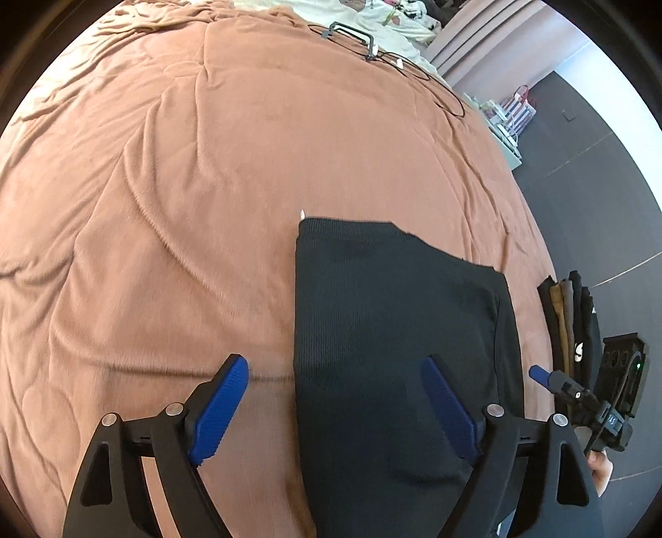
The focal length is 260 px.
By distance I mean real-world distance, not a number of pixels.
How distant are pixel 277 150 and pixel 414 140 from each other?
23.2 cm

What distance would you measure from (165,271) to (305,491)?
0.15m

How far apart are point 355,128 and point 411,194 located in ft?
0.34

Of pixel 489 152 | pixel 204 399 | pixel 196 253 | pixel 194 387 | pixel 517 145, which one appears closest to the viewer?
pixel 204 399

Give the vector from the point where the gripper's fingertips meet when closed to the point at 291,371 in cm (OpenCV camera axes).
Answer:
(-2.3, 1.4, 0.6)

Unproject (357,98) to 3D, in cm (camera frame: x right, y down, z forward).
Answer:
(3.4, -26.0, 28.2)

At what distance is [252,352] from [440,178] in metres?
0.32

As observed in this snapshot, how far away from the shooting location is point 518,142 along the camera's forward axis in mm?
1107

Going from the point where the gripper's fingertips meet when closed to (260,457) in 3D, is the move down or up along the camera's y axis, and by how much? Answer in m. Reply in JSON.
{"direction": "down", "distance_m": 0.058}

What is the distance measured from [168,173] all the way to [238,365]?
0.465 ft

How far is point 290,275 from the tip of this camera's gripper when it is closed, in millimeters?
56

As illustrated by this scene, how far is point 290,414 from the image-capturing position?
128 millimetres

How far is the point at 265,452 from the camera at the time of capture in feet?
0.37

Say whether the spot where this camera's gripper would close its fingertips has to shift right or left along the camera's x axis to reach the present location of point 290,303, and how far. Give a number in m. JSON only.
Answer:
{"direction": "left", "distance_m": 0.025}

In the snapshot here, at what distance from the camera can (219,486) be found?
3.64 inches

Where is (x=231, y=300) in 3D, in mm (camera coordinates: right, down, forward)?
(-57, 8, 135)

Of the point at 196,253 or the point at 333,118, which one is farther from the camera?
the point at 333,118

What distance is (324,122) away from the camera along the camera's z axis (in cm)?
23.4

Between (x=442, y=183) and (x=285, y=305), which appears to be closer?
(x=285, y=305)

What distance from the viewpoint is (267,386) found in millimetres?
128

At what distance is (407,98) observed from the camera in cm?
34.6

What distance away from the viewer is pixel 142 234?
0.12 metres

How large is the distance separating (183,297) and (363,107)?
32.0 centimetres

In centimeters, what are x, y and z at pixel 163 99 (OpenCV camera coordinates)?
(-16.7, -18.2, 15.5)

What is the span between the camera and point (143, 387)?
95 millimetres

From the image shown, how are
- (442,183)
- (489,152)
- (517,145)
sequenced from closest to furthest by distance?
1. (442,183)
2. (489,152)
3. (517,145)

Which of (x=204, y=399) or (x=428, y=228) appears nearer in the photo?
(x=204, y=399)
